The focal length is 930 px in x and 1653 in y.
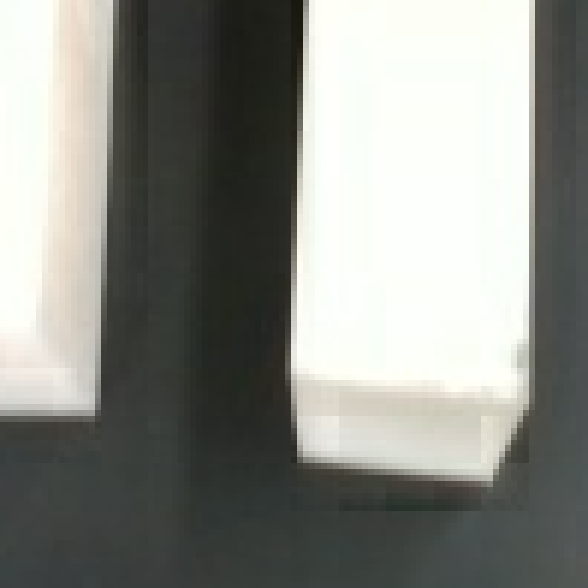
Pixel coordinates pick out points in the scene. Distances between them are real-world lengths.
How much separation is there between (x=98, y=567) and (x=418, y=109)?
6.3cm

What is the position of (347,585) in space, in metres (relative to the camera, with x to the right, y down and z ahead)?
(0.008, 0.025, 0.143)

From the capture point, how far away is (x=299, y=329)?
119 mm

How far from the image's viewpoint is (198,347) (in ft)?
0.493

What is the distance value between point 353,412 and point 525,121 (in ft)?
0.104

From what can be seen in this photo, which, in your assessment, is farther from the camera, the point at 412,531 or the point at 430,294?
the point at 412,531

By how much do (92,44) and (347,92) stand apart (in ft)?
0.144

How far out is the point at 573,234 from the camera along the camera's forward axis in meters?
0.150

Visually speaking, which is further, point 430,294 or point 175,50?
point 175,50

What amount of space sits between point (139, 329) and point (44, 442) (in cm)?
1.7

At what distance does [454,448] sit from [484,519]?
0.014 meters

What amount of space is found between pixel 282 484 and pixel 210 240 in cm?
2.5

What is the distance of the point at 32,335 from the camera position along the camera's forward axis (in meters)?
0.123

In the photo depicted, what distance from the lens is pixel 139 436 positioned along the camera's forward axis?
0.486 feet

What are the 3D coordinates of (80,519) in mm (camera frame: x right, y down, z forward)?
(-32, 19, 147)

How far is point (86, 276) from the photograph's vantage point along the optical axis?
14.4 centimetres

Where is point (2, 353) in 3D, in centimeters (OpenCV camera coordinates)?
(-3.8, 0.4, 12.8)

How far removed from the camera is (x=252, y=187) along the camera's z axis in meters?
0.154

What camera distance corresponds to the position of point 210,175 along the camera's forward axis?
0.508 ft

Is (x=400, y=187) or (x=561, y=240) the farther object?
(x=561, y=240)

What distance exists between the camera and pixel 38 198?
0.401ft
